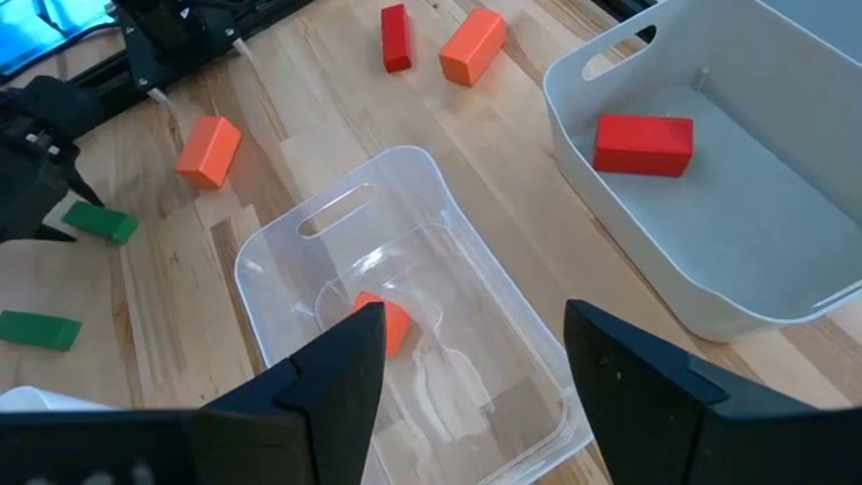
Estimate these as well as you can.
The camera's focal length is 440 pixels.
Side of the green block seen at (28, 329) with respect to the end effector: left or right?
left
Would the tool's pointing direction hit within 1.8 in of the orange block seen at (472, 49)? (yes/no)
No
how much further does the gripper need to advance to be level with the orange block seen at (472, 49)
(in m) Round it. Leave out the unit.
0.31
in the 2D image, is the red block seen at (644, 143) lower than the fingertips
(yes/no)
No
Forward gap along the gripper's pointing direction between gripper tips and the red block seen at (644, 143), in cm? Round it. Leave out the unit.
20
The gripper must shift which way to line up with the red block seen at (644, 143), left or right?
right
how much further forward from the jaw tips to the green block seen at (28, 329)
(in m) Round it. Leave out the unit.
0.22
